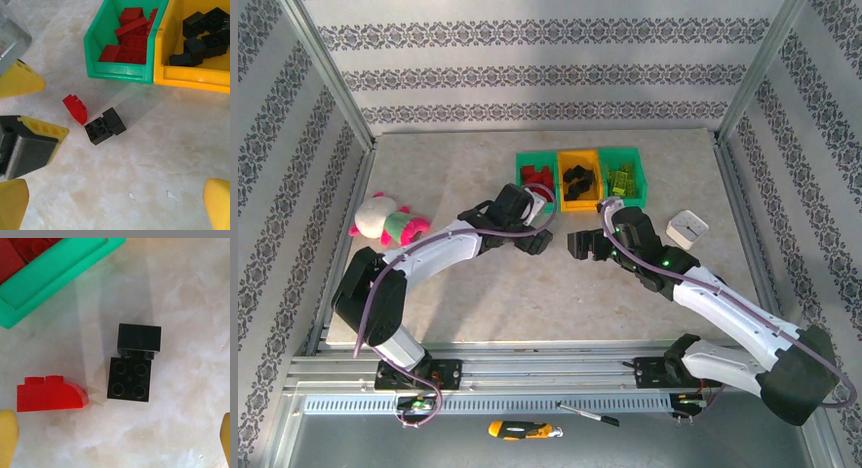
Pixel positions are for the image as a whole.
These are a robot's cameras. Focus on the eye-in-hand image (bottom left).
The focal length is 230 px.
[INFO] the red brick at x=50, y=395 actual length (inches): 2.0
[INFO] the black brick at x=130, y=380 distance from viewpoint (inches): 6.9
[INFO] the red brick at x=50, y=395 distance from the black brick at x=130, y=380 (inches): 2.3
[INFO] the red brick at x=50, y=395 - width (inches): 1.0
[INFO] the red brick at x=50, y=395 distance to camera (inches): 6.5
